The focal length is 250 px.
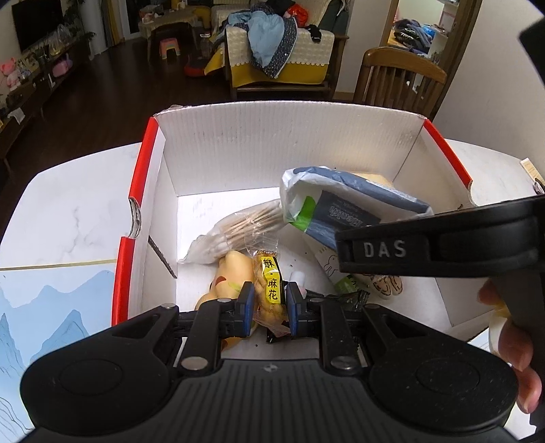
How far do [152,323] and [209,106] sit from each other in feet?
0.57

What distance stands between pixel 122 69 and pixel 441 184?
3.16 metres

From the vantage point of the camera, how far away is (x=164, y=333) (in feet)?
0.25

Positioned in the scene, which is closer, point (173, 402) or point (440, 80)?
point (173, 402)

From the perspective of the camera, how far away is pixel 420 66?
716 mm

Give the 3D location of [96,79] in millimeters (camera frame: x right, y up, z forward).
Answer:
(-1957, 1669, 2021)

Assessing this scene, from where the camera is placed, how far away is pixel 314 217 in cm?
17.1

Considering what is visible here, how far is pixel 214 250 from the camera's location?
0.631ft

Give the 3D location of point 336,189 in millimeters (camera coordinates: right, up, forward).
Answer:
(41, 23, 152)

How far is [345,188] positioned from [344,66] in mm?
1930

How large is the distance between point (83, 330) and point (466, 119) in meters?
1.23

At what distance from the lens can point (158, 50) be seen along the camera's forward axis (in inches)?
89.82

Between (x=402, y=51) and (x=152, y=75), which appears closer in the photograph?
(x=402, y=51)

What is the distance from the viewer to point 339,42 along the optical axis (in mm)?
1362

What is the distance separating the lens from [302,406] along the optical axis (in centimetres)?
4.5

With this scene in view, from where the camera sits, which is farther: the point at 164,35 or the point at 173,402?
the point at 164,35

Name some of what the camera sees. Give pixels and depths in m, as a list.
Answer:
- yellow toy (231, 273): 0.178 m
- yellow-labelled twist snack (271, 285): 0.148 m

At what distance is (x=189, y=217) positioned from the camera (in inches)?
10.11
